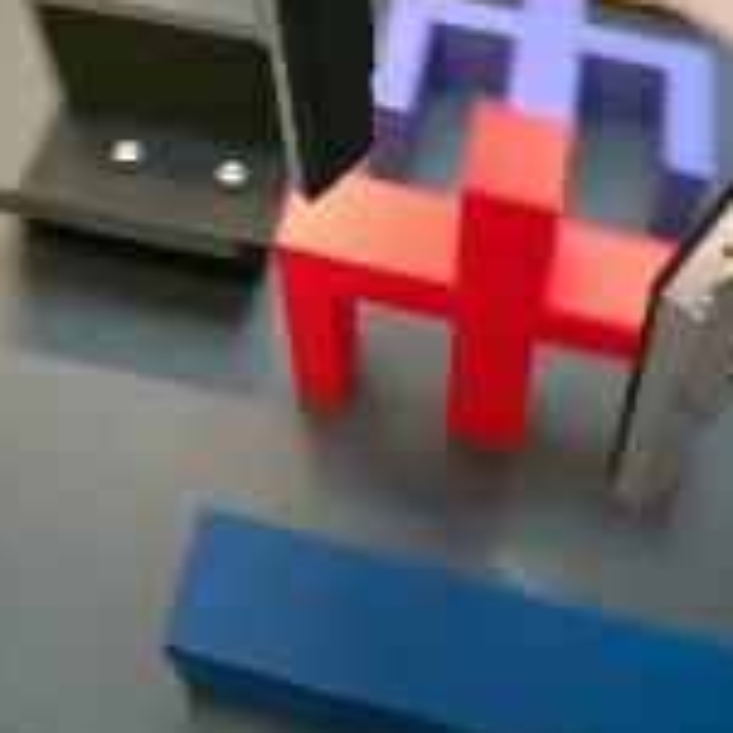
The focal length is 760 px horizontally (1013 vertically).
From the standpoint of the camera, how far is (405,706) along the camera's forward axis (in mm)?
221

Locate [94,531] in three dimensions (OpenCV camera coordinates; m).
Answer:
(-0.103, 0.047, 0.294)

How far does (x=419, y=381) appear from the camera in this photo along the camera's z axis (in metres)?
0.320

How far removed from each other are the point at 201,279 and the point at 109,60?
0.296 feet

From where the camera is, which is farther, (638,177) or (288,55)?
(638,177)

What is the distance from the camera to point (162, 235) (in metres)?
0.311

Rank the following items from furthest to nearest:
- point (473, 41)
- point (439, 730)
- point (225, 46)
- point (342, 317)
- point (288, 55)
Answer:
point (473, 41), point (225, 46), point (342, 317), point (439, 730), point (288, 55)

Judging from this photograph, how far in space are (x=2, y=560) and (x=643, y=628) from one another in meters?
0.231

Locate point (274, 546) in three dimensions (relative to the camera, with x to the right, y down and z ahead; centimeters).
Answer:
(-3.0, 4.4, 24.7)

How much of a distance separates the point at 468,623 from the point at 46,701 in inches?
5.85

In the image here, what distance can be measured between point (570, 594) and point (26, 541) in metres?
0.205

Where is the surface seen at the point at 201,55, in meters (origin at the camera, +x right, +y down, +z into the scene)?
(-0.073, -0.103, 0.354)

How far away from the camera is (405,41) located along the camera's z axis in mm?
372

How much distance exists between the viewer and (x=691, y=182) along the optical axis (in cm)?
33.1

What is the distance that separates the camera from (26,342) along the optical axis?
1.101ft

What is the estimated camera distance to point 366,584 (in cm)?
23.9

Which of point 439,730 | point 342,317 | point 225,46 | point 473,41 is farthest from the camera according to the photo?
point 473,41

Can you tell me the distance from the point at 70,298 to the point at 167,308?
0.142 ft

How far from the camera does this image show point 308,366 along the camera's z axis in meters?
0.306

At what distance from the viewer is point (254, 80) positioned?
356mm

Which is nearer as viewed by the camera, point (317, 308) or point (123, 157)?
point (317, 308)

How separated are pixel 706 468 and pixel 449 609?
0.130 metres

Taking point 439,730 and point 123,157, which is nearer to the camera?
point 439,730
